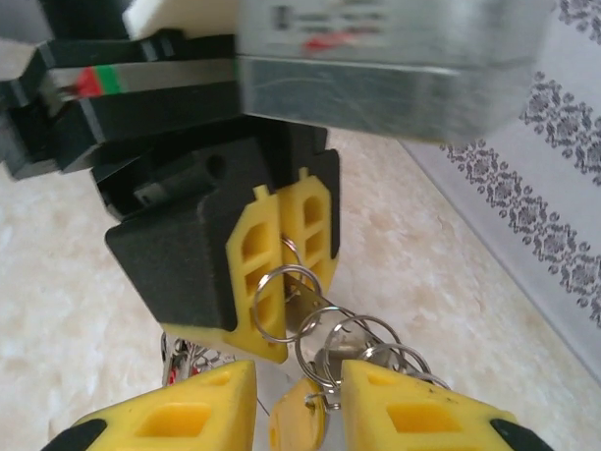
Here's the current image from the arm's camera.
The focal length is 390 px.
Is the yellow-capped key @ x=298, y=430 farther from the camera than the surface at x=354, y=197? no
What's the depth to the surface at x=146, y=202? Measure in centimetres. 11.0
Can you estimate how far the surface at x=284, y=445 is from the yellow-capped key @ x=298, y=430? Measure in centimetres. 1.3
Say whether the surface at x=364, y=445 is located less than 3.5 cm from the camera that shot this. no
